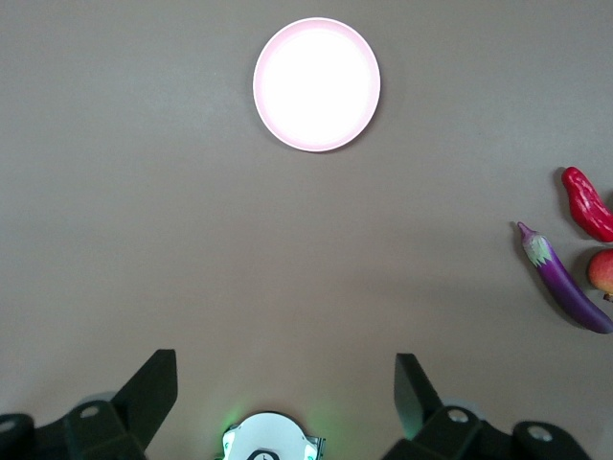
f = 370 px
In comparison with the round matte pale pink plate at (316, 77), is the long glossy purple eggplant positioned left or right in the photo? right
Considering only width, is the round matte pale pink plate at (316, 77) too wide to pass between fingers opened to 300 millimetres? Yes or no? no
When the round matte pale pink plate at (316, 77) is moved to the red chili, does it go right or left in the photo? right
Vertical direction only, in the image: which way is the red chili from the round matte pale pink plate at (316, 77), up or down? down
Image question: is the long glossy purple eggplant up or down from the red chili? down
